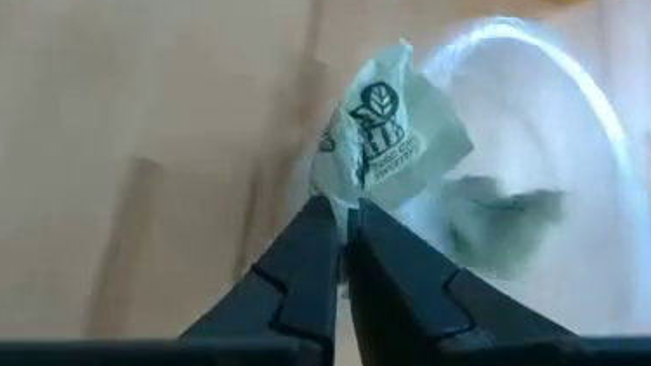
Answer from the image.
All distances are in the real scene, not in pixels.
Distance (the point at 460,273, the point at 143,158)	5.3 inches.
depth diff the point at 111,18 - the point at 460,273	4.4 inches.
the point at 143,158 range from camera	7.3 inches.
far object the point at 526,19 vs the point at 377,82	The point at 526,19.
